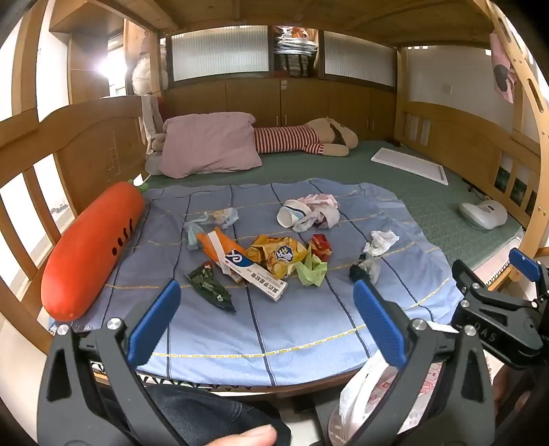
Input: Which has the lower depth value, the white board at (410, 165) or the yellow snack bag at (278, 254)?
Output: the yellow snack bag
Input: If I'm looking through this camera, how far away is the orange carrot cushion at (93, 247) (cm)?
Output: approximately 34.4 cm
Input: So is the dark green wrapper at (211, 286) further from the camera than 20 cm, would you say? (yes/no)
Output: yes
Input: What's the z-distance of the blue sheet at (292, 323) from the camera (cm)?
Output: approximately 33.6 cm
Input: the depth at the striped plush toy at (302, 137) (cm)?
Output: approximately 115.6 cm
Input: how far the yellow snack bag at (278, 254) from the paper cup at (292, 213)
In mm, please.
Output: approximately 165 mm
